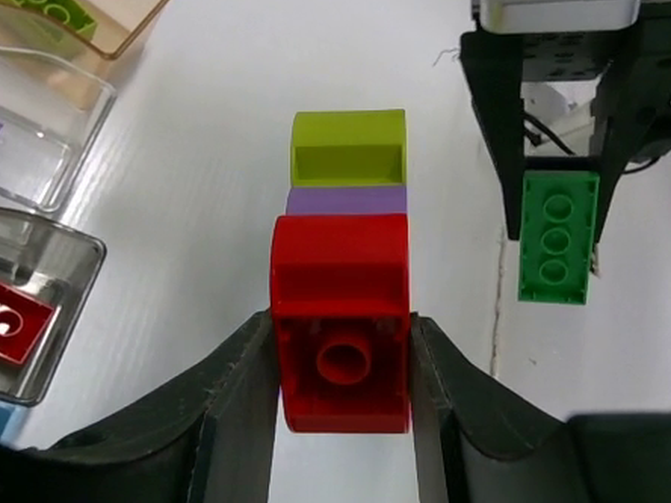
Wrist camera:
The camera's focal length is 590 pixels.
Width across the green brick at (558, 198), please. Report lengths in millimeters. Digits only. 31
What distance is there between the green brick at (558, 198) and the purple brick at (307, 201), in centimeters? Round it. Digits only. 15
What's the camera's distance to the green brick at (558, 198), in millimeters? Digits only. 261
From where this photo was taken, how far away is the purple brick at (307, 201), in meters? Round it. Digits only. 0.15
